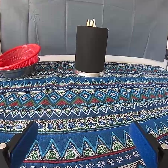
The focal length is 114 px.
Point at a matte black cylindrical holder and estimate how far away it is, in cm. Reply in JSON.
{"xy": [91, 53], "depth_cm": 34.5}
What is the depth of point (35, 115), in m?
0.20
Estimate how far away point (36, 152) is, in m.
0.14
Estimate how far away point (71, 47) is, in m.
0.60
